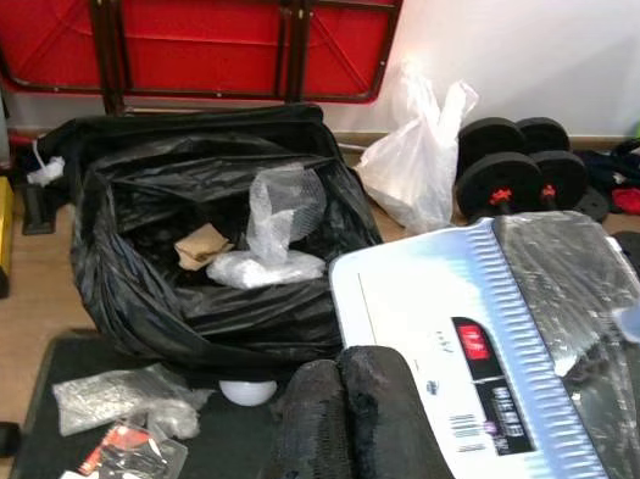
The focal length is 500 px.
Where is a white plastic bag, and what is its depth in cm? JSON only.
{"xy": [405, 170], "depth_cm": 119.1}
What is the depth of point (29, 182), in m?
1.093
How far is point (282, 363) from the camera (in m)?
0.826
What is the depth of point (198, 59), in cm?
106.9
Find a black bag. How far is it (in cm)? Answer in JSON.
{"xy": [151, 191], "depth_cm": 81.0}
